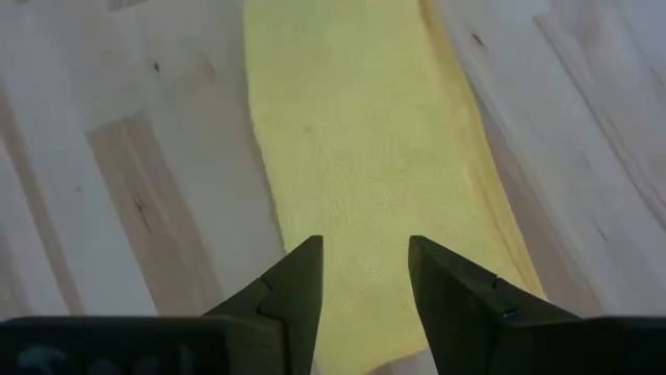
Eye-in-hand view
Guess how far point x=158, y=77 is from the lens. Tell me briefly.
It's 226 mm away.

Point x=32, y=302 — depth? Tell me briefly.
That's 194 mm.

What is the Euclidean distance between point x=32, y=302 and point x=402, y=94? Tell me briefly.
They're about 264 mm apart.

